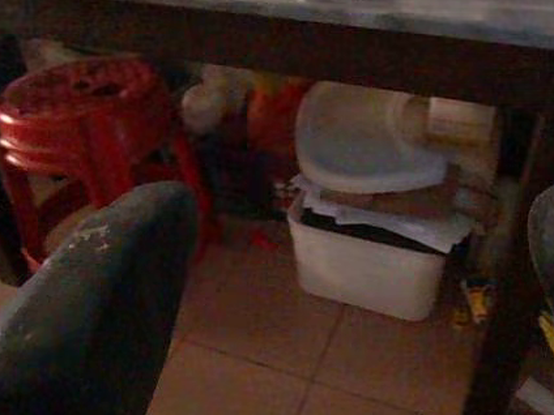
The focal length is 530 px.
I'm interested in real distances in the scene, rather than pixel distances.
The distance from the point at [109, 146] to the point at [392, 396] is 24 inches.
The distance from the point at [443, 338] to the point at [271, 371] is 12 inches.
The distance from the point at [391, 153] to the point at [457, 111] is 7 inches.
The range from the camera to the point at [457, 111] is 39 inches.
